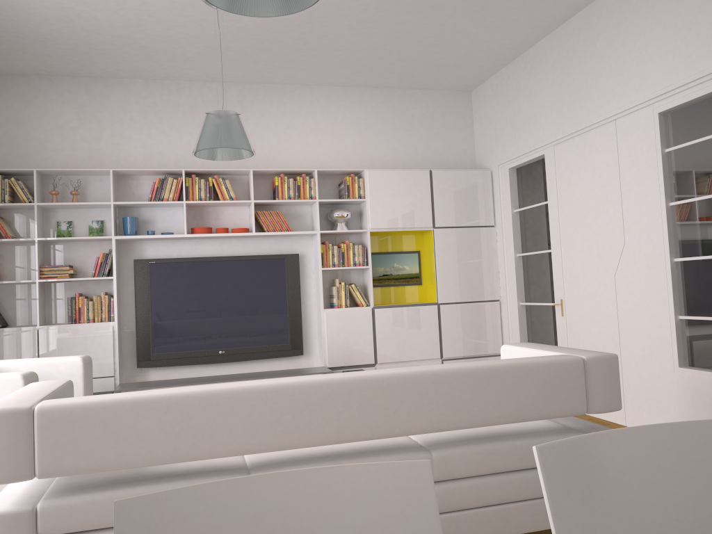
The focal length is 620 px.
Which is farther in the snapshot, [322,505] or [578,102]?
[578,102]

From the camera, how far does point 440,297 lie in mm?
6691

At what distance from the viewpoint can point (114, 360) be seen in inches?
229

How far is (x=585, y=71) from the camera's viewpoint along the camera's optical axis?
529 cm

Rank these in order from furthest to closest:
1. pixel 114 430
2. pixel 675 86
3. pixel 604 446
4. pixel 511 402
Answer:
pixel 675 86, pixel 511 402, pixel 114 430, pixel 604 446

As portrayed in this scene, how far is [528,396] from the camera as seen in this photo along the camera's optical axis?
268cm

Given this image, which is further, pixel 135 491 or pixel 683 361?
pixel 683 361

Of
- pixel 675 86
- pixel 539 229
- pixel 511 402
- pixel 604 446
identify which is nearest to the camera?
pixel 604 446

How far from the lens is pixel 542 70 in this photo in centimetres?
591

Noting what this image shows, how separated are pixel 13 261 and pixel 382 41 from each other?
13.4 ft

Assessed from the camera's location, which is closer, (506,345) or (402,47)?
(506,345)

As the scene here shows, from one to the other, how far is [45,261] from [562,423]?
16.6 feet

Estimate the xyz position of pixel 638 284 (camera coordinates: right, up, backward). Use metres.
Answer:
(2.18, -0.23, -4.75)

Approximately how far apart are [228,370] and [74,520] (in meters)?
4.18

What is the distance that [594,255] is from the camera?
5249 mm

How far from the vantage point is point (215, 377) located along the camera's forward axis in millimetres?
5868

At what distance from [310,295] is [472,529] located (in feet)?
13.9

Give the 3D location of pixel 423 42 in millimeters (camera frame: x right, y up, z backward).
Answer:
(635, 2000, -5833)

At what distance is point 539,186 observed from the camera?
6.92 metres

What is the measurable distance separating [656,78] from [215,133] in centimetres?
322

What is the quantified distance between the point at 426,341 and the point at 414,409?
13.5 feet

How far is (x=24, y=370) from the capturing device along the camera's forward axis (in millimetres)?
4222

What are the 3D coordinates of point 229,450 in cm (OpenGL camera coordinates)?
(-48, -75, -234)
